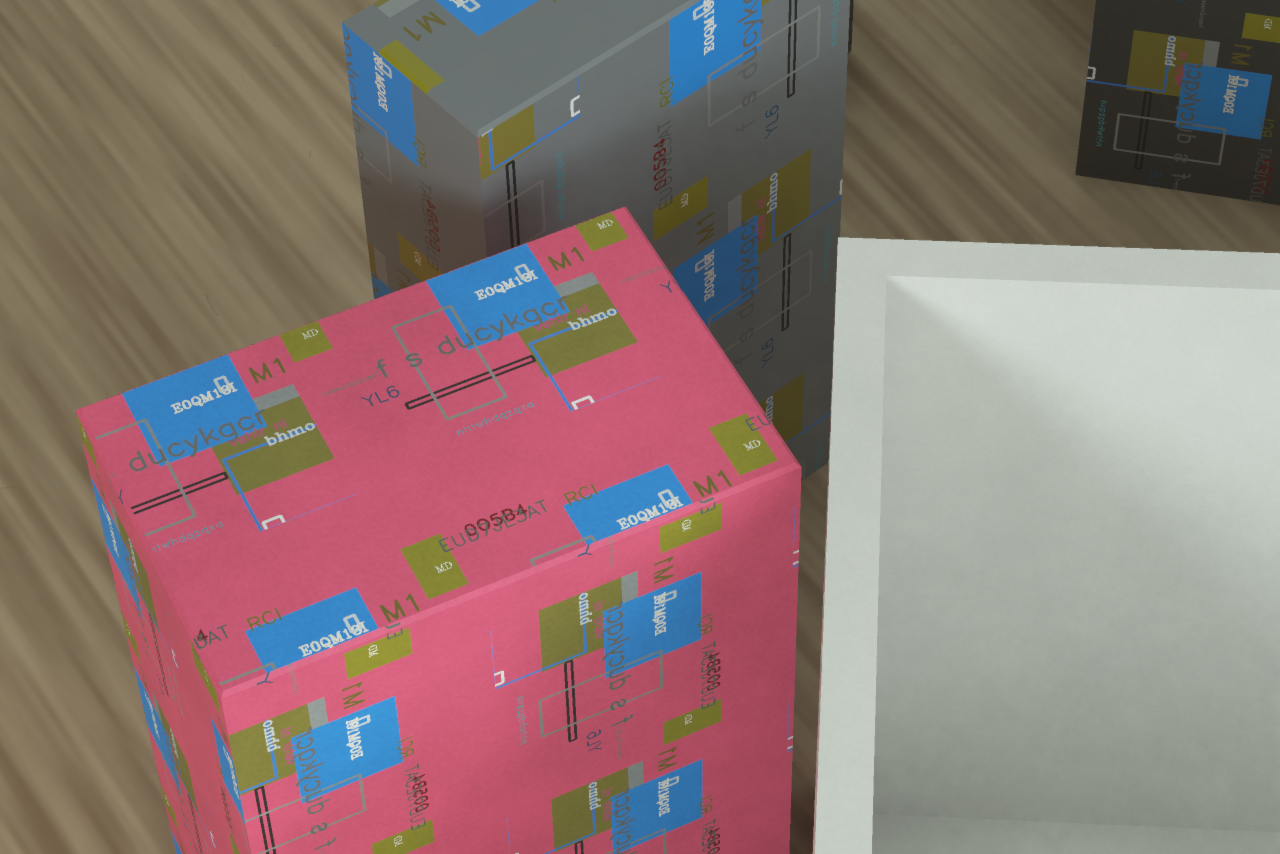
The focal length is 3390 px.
Point (911, 535) — depth? Measure in millimetres.
632
Report the depth value at point (251, 655). Measure in millimetres.
538
From the camera's viewpoint, is point (797, 727) closer in than point (419, 745)?
no
Is point (789, 411) at a shallower depth than point (647, 288)?
no
From this vantage point, how far off is point (707, 643)? Measure in millimetres.
587
